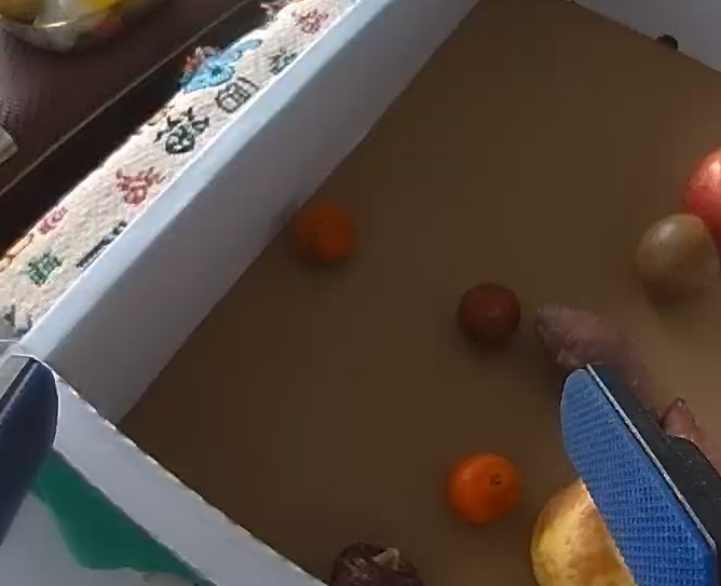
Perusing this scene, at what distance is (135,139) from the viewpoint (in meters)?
0.404

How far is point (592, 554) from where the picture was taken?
0.241 m

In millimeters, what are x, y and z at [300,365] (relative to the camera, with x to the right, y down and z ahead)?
(-29, 36, 329)

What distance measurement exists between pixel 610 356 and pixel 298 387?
150 millimetres

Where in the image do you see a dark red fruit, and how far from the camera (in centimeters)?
(488, 311), 32.0 centimeters

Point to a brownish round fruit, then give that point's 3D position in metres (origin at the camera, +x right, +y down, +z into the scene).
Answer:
[678, 254], at (0.167, -0.015, 0.322)

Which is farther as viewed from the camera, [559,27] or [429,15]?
[559,27]

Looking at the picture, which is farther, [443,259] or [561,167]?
[561,167]

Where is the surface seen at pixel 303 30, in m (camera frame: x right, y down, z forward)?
(-0.039, -0.183, 0.442)

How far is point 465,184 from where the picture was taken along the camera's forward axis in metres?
0.385

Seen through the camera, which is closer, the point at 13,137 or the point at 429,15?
the point at 429,15

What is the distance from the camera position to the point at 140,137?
40.2 centimetres

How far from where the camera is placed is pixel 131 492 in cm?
20.2

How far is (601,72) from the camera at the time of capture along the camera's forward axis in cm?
43.5

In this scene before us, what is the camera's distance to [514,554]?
288mm

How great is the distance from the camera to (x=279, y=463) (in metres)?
0.306

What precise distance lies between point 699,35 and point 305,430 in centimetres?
39.6

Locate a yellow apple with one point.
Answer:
(576, 558)

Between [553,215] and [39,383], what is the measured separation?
0.325 m

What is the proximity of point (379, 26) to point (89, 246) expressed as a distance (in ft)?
0.675
